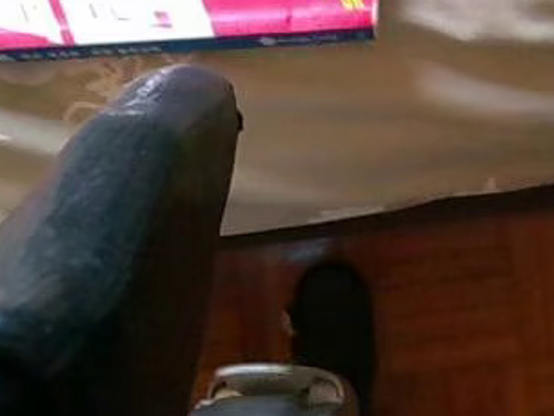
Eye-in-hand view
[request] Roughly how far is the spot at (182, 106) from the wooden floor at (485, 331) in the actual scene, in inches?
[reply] Estimated: 28.1in.
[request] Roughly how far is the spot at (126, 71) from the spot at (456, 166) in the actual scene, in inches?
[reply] Estimated: 4.9in.
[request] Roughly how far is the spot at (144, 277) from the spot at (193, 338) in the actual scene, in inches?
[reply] Estimated: 0.8in.
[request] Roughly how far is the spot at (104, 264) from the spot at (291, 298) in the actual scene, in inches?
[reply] Estimated: 26.1in.
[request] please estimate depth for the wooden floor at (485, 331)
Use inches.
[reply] Estimated at 29.3in.
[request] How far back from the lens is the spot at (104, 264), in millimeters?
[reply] About 62mm from the camera.
